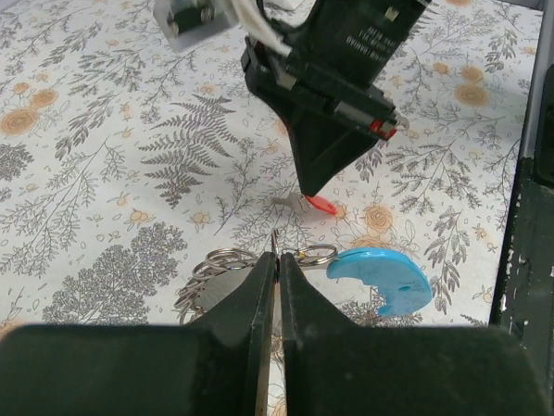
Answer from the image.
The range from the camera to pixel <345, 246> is 32.5 cm.
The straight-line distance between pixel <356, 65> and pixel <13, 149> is 37.2 cm.
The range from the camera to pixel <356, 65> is 20.9 cm.
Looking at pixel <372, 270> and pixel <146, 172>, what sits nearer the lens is pixel <372, 270>.
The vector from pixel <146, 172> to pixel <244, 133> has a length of 11.0 cm.
